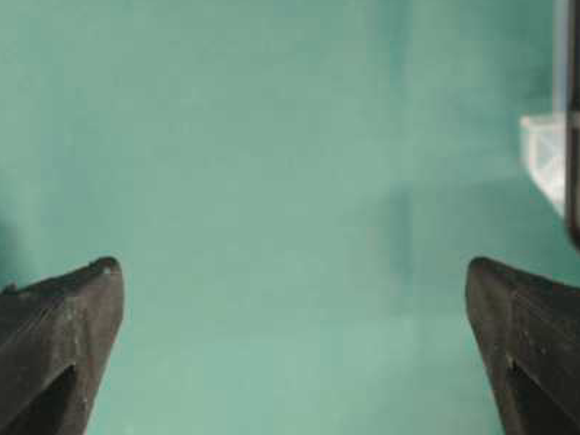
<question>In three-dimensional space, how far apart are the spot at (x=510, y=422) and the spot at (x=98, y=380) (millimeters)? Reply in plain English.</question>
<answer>The actual distance between the spot at (x=510, y=422) and the spot at (x=98, y=380) is close to 67 mm.</answer>
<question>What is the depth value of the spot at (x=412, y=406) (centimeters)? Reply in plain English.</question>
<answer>Relative to the camera, the spot at (x=412, y=406) sits at a depth of 44.4 cm.</answer>
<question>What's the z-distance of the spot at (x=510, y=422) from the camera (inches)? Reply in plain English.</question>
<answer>The spot at (x=510, y=422) appears at a camera distance of 5.5 in.</answer>
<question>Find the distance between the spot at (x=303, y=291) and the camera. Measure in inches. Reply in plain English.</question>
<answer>The depth of the spot at (x=303, y=291) is 16.4 in.</answer>
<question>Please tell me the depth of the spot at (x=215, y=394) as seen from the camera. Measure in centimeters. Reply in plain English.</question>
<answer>In this image, the depth of the spot at (x=215, y=394) is roughly 43.4 cm.</answer>
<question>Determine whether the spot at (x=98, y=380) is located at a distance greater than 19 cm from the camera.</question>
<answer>nope</answer>
